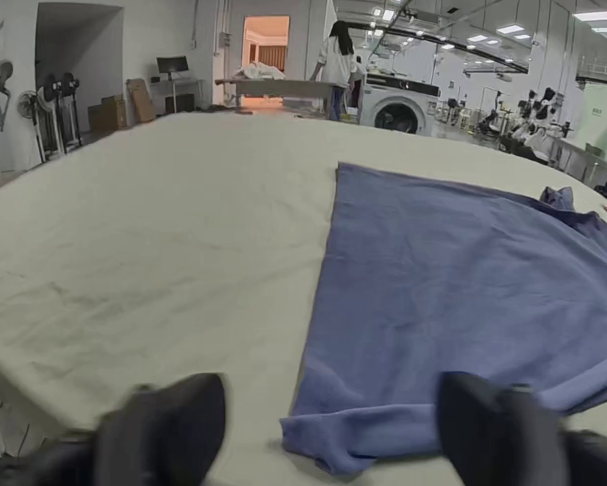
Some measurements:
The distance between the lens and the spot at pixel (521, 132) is 4.068 metres.
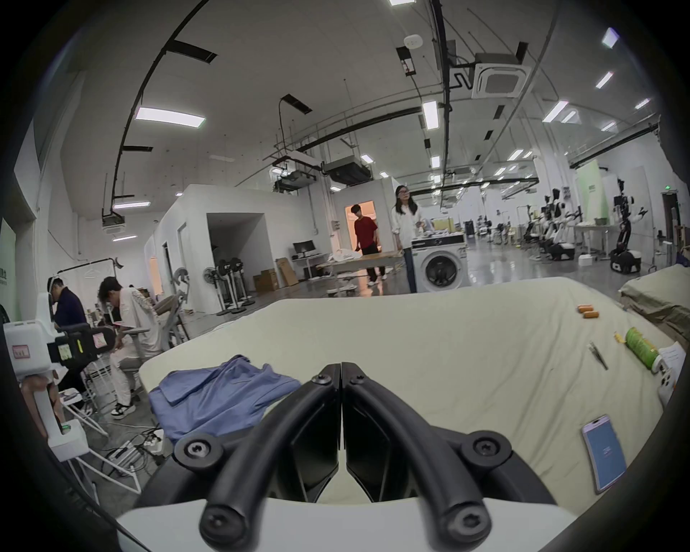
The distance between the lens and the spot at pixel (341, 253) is 2.554 metres.
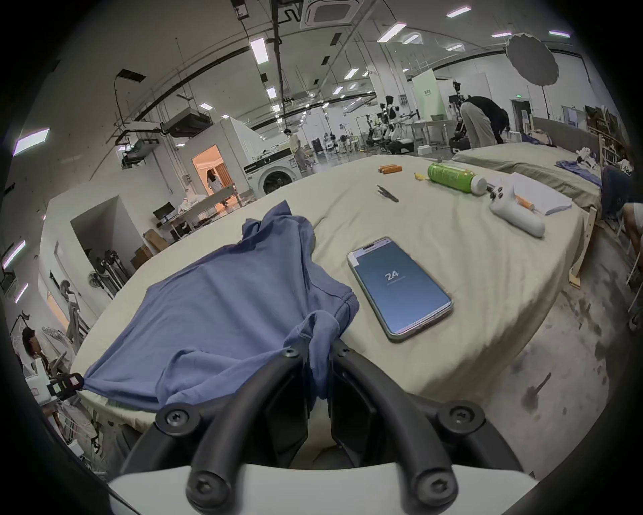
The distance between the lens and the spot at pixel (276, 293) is 0.252 metres.
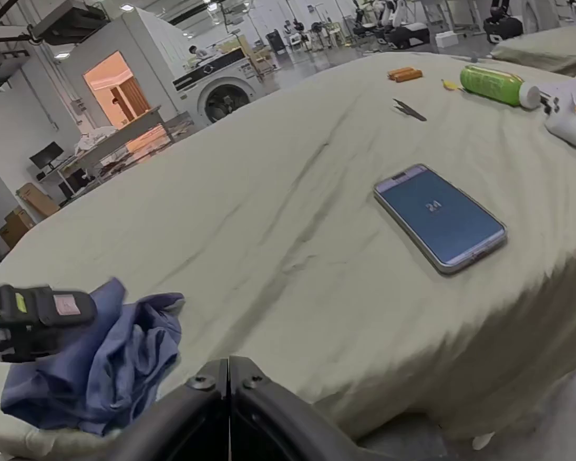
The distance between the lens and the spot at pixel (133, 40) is 5.307 metres.
